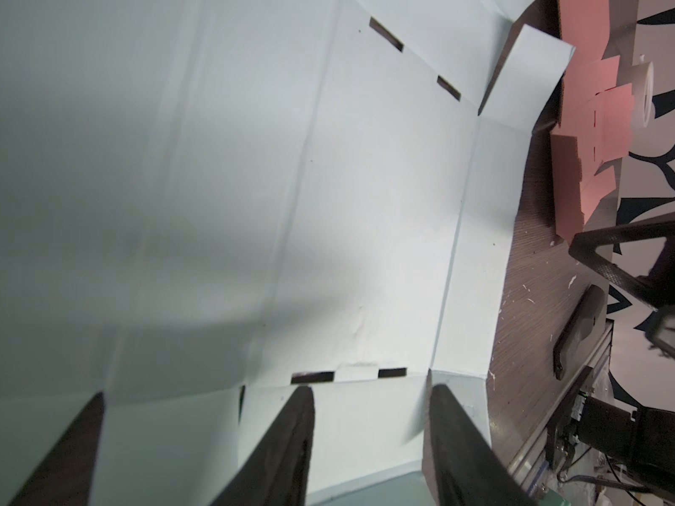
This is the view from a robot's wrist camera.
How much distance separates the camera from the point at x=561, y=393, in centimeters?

I'd estimate 37.6 cm.

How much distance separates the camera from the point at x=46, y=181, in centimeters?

I'd estimate 7.6 cm.

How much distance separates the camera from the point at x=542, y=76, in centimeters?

I'd estimate 14.2 cm.

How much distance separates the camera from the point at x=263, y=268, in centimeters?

I'd estimate 10.8 cm.

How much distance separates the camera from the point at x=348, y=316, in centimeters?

I'd estimate 13.1 cm.

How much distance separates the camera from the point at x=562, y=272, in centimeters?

I'd estimate 32.6 cm.

